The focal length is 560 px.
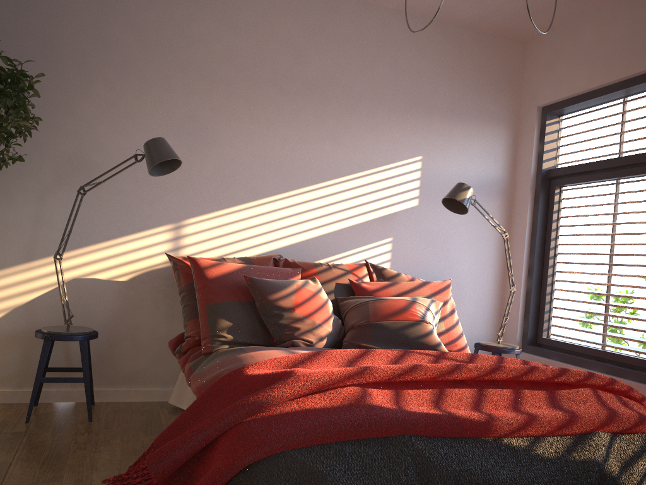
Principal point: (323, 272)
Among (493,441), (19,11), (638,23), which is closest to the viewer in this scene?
(493,441)

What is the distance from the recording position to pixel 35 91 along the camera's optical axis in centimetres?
287

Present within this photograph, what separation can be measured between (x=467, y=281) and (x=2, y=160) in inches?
129

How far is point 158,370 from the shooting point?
3685mm

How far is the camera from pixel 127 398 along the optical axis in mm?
3613

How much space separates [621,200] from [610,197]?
0.32ft

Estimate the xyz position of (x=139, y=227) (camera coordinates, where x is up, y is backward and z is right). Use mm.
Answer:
(294, -3603, -1182)

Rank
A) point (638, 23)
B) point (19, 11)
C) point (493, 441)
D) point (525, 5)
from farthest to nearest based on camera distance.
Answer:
1. point (525, 5)
2. point (638, 23)
3. point (19, 11)
4. point (493, 441)

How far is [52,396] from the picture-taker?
3.46m

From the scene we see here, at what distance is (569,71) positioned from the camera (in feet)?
13.4

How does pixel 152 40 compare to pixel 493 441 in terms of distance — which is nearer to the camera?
pixel 493 441

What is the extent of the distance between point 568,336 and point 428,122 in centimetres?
192

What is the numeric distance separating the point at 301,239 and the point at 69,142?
5.28ft

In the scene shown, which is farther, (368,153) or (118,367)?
(368,153)

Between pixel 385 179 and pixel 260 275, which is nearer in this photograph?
pixel 260 275

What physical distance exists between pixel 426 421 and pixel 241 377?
2.44 feet

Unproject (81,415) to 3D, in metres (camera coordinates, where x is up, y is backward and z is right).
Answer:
(-0.83, -3.24, -1.40)

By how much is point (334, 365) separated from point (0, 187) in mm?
2396

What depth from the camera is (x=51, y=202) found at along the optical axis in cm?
342

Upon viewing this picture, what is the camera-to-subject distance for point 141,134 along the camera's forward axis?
358 cm

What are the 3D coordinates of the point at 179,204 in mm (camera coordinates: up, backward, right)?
(450, -3682, -946)

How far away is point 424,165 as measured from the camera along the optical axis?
169 inches

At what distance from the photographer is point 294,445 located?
168 cm
